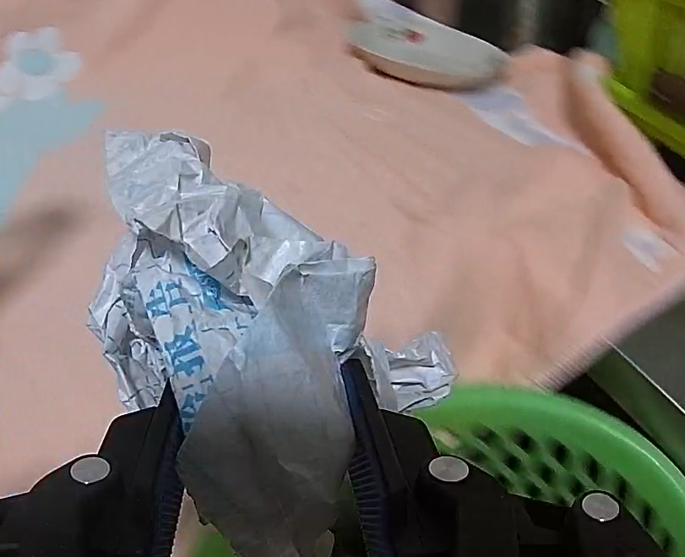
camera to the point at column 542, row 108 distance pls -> About 483 millimetres from the camera.
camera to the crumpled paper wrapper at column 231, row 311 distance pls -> About 105 millimetres from the camera.
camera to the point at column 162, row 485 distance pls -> About 78 millimetres from the camera.
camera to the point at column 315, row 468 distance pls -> About 97 millimetres from the camera.
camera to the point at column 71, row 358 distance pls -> About 224 millimetres from the camera.
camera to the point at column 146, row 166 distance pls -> About 129 millimetres from the camera.
